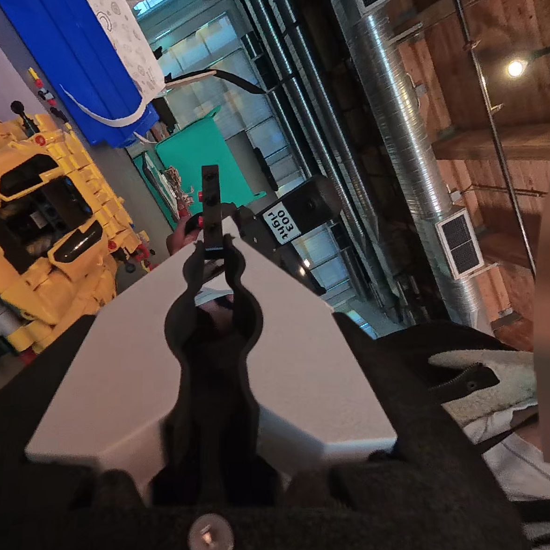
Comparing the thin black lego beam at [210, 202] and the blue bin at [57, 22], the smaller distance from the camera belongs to the thin black lego beam.
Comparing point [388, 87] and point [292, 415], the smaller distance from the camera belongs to point [292, 415].
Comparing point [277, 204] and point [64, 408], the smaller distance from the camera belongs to point [64, 408].
